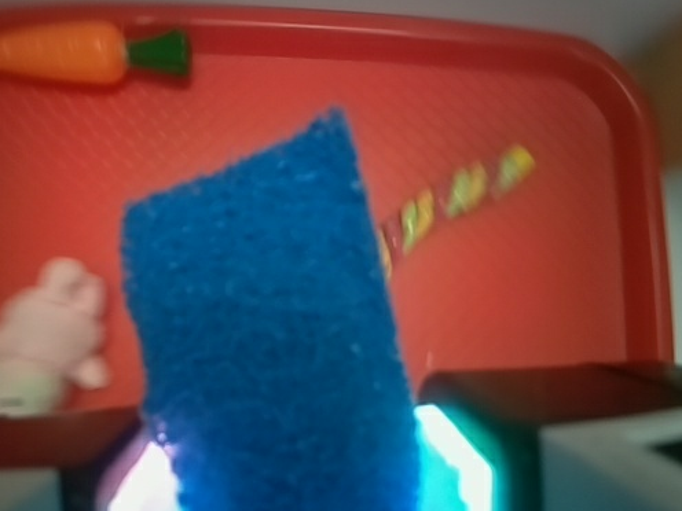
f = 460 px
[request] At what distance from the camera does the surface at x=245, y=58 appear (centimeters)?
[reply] roughly 23.5 centimeters
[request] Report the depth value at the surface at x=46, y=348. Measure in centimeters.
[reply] roughly 18.1 centimeters
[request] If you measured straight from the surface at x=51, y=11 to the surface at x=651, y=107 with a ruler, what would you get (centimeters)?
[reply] roughly 32.5 centimeters
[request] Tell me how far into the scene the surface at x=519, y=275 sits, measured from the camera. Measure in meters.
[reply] roughly 0.239 meters
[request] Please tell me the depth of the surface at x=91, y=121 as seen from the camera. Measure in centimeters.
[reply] roughly 21.7 centimeters
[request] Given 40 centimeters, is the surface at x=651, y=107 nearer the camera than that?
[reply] yes
